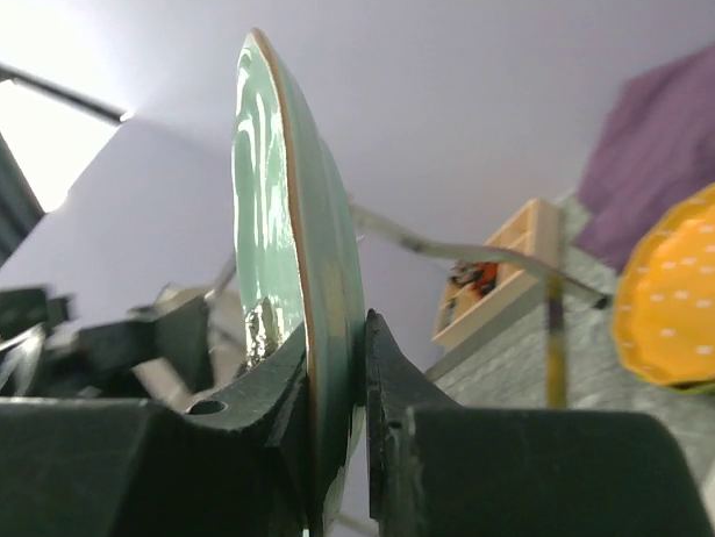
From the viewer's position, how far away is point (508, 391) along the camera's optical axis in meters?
0.681

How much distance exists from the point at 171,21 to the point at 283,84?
0.843 metres

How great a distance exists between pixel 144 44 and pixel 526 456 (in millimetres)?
1044

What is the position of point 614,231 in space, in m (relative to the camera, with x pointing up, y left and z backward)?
(0.044, -0.309, -0.544)

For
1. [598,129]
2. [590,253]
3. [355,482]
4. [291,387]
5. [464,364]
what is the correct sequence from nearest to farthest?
[291,387] → [590,253] → [598,129] → [464,364] → [355,482]

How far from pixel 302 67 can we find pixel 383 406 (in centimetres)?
81.2

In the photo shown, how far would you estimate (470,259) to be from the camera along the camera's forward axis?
0.519m

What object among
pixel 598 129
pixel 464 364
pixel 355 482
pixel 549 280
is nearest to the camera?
pixel 549 280

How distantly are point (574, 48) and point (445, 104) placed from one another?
0.682ft

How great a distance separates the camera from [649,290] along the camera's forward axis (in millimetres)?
472

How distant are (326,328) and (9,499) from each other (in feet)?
0.263

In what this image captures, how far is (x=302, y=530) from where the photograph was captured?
0.092 metres

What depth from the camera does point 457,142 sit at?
2.646ft

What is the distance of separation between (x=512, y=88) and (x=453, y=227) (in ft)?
1.217

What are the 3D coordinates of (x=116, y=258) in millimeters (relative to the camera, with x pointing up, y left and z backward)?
(20, 489, -928)

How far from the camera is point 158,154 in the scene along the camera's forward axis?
1055 mm

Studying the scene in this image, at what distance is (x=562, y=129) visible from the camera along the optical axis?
2.328 feet

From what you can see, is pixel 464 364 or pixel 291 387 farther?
pixel 464 364

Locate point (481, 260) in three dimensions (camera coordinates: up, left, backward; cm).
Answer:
(0.9, -14.2, -52.3)

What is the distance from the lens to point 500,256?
1.741 feet

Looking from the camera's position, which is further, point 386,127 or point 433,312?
point 433,312

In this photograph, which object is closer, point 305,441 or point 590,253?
point 305,441

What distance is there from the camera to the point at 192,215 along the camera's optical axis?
101.2cm
